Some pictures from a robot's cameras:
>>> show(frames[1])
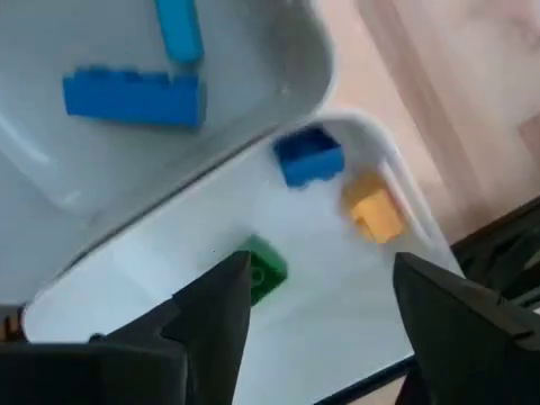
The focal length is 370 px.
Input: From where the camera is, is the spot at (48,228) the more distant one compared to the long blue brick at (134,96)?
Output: Yep.
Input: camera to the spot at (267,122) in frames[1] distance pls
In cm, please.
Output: 20.4 centimeters.
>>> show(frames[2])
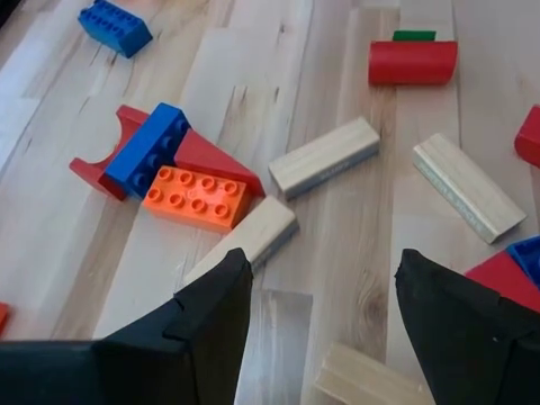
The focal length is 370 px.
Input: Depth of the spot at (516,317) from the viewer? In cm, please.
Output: 6.3 centimeters.
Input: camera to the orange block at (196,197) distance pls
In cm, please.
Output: 23.9 centimeters.
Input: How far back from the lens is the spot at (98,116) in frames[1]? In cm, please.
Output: 18.4 centimeters.
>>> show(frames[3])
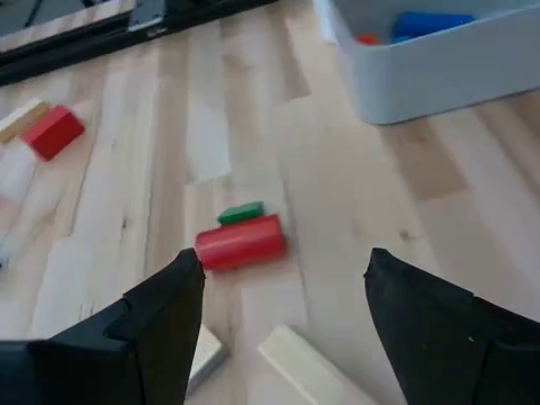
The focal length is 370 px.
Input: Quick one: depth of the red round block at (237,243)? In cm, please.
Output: 25.7 centimeters.
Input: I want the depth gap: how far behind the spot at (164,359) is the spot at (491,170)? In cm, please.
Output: 20.9 centimeters.
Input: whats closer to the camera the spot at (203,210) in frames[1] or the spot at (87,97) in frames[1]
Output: The spot at (87,97) in frames[1].
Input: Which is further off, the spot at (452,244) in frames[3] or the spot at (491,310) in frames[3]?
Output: The spot at (452,244) in frames[3].
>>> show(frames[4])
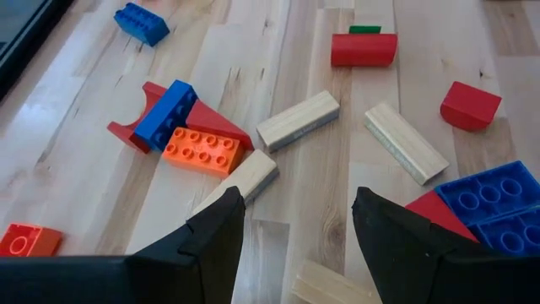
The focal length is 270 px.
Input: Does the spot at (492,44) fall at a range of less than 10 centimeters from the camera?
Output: Nope.
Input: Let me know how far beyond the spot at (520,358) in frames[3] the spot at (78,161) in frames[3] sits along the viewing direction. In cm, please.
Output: 33.7 centimeters.
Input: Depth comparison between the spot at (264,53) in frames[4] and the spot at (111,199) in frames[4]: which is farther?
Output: The spot at (264,53) in frames[4].
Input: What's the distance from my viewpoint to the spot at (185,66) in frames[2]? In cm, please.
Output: 32.7 centimeters.
